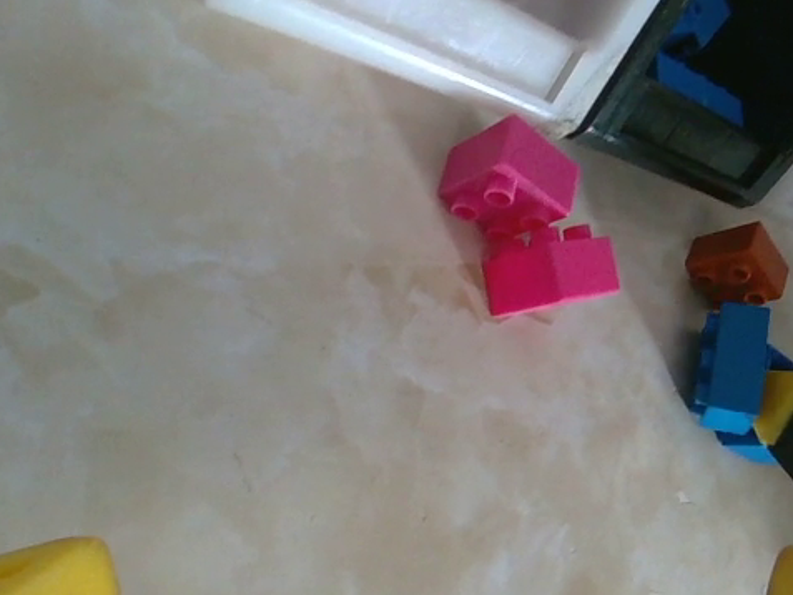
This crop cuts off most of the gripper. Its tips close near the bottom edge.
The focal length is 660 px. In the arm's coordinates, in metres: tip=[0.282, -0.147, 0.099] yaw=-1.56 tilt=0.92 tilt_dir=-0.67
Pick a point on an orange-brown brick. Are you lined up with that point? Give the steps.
Orange-brown brick: at (737, 265)
Where the gripper would land if it went straight down: (216, 532)
Offset right in the picture: about 0.209 m
Offset up in the picture: about 0.105 m
Picture right, in the arm's axes = (cos(yaw), sin(yaw)) = (cos(-1.56), sin(-1.56)) = (0.011, -1.000)
Picture up, in the arm's axes = (-sin(yaw), cos(yaw)) = (1.000, 0.011)
Move = offset right * picture right + offset up * picture up = 0.209 * (0.011, -1.000) + 0.105 * (1.000, 0.011) = (0.107, -0.208) m
Target = tip + move = (0.282, -0.147) + (0.107, -0.208) = (0.389, -0.355) m
Distance to move = sqrt(0.107^2 + (-0.208)^2) = 0.234 m
Lined up (within 0.02 m)? 0.234 >= 0.02, so no
